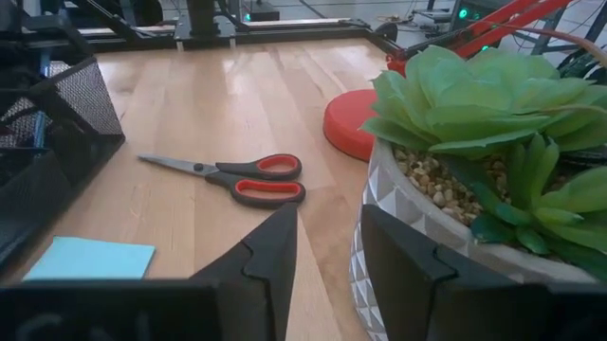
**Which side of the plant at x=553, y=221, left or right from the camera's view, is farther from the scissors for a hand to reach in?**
right

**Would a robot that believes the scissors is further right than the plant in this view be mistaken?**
yes

